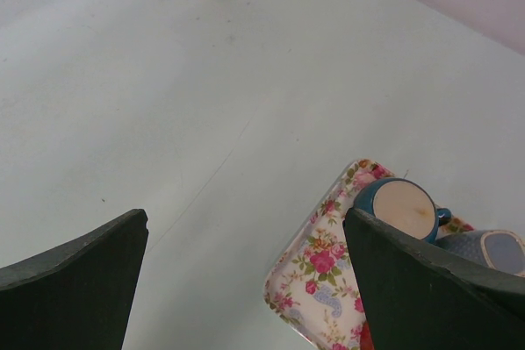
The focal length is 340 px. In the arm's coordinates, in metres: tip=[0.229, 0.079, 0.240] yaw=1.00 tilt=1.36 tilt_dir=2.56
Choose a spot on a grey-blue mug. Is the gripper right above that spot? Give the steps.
Grey-blue mug: pixel (496, 249)
Going straight down, the gripper lands at: (232, 293)
Error right in the picture ~ 0.225 m
Error up in the picture ~ 0.025 m
Picture right, in the arm's axes = (cos(yaw), sin(yaw)) = (cos(1.00), sin(1.00)) = (0.540, 0.841)
Picture up, in the arm's axes = (-sin(yaw), cos(yaw)) = (-0.841, 0.540)
Move = error right * picture right + error up * picture up = 0.225 * (0.540, 0.841) + 0.025 * (-0.841, 0.540) = (0.100, 0.203) m
Goal = tip + move = (0.229, 0.079) + (0.100, 0.203) = (0.329, 0.282) m
Length of the move = sqrt(0.100**2 + 0.203**2) = 0.226 m
Lined up (within 0.02 m)? 0.226 >= 0.02, so no
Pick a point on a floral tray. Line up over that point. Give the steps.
Floral tray: pixel (311, 289)
Going straight down, the gripper lands at: (232, 293)
Error right in the picture ~ 0.081 m
Error up in the picture ~ 0.005 m
Picture right, in the arm's axes = (cos(yaw), sin(yaw)) = (cos(1.00), sin(1.00)) = (0.540, 0.841)
Picture up, in the arm's axes = (-sin(yaw), cos(yaw)) = (-0.841, 0.540)
Move = error right * picture right + error up * picture up = 0.081 * (0.540, 0.841) + 0.005 * (-0.841, 0.540) = (0.040, 0.071) m
Goal = tip + move = (0.229, 0.079) + (0.040, 0.071) = (0.269, 0.150) m
Length of the move = sqrt(0.040**2 + 0.071**2) = 0.081 m
Lined up to begin with (within 0.02 m)? 0.081 >= 0.02, so no
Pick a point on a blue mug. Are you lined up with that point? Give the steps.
Blue mug: pixel (395, 201)
Going straight down, the gripper lands at: (232, 293)
Error right in the picture ~ 0.156 m
Error up in the picture ~ 0.079 m
Picture right, in the arm's axes = (cos(yaw), sin(yaw)) = (cos(1.00), sin(1.00)) = (0.540, 0.841)
Picture up, in the arm's axes = (-sin(yaw), cos(yaw)) = (-0.841, 0.540)
Move = error right * picture right + error up * picture up = 0.156 * (0.540, 0.841) + 0.079 * (-0.841, 0.540) = (0.018, 0.174) m
Goal = tip + move = (0.229, 0.079) + (0.018, 0.174) = (0.247, 0.253) m
Length of the move = sqrt(0.018**2 + 0.174**2) = 0.175 m
Lined up (within 0.02 m)? 0.175 >= 0.02, so no
